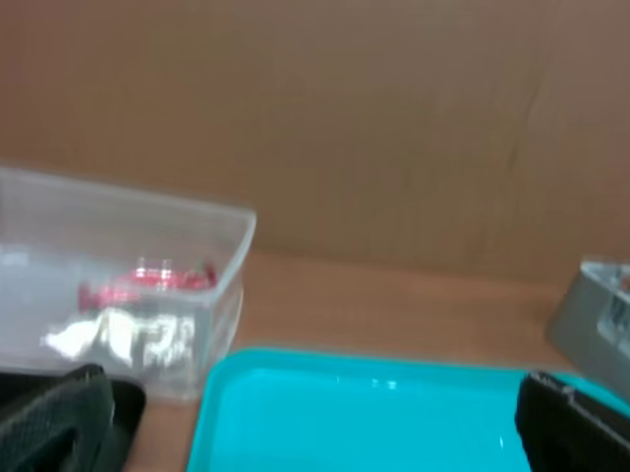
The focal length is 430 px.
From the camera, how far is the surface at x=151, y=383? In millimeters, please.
356 mm
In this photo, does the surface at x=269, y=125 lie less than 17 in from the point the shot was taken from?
no
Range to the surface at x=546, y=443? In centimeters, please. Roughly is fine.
8 cm
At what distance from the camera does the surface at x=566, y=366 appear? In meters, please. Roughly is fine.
0.49 m
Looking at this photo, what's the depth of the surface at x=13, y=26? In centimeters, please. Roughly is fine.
50 cm
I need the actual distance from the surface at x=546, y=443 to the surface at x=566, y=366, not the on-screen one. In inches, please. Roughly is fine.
19 in
